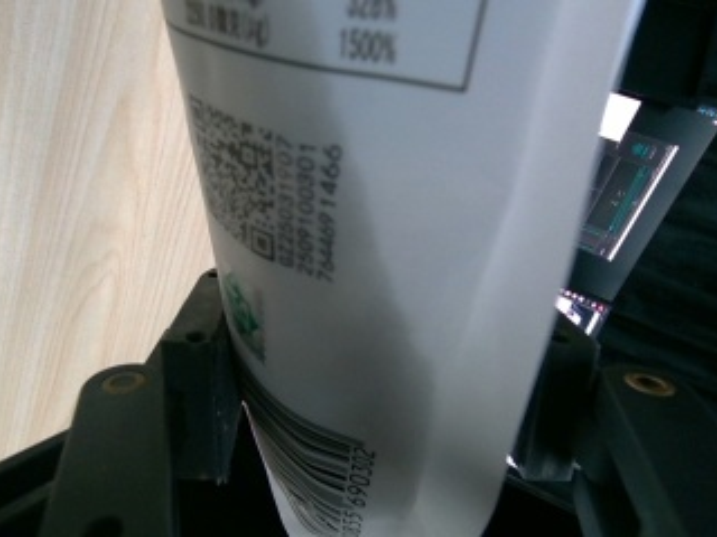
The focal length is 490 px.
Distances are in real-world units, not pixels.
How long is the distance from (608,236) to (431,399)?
4.124ft

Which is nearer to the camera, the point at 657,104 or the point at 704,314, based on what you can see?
the point at 657,104

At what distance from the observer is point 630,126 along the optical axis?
1.130 metres

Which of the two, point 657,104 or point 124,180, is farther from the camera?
point 657,104

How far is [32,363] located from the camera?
0.688 feet

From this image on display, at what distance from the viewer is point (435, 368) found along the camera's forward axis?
0.214 feet

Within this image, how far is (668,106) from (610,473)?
1257 mm

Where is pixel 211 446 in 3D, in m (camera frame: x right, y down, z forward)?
(-0.024, 0.029, 0.076)

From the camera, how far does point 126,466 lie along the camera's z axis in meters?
0.052

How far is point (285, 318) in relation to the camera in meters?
0.067

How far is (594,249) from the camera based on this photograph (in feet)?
3.934

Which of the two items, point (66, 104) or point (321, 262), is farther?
point (66, 104)

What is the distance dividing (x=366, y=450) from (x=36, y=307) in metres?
0.188

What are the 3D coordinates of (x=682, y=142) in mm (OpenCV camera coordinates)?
(683, -269, 1101)

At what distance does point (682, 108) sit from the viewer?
1096 mm

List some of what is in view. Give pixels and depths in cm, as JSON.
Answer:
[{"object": "lit screen", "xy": [630, 177], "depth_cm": 115.1}]

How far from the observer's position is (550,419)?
80mm

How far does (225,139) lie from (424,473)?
56 mm
